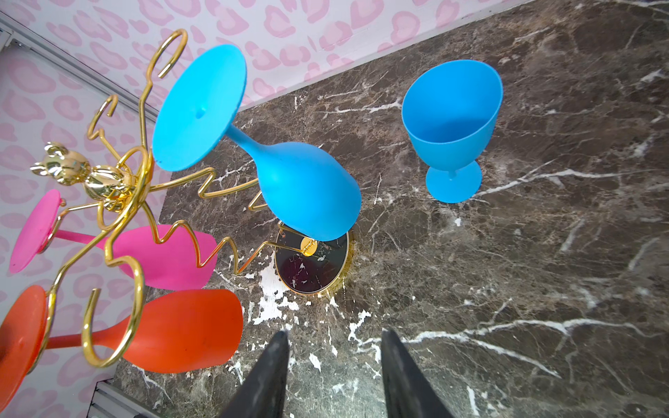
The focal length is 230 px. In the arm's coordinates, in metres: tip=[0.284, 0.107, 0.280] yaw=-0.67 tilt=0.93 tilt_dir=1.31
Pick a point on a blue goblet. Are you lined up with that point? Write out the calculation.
Blue goblet: at (451, 103)
Where the gripper would land if lowered straight down: (424, 315)
Offset right in the image ≈ 0.074 m
Offset up in the image ≈ 0.211 m
Image right, in the arm's axes = (cos(yaw), sin(yaw)) = (cos(-0.67), sin(-0.67)) = (0.784, -0.621)
Image up, in the arm's axes = (-sin(yaw), cos(yaw)) = (0.621, 0.784)
Move = offset right · image right + offset up · image up = 0.074 · (0.784, -0.621) + 0.211 · (0.621, 0.784) = (0.189, 0.119) m
Goal = tip + move = (0.284, 0.107) + (0.189, 0.119) = (0.473, 0.226) m
Distance to move = √(0.189² + 0.119²) = 0.223 m
Lined up (within 0.02 m)? 0.223 ≥ 0.02, so no
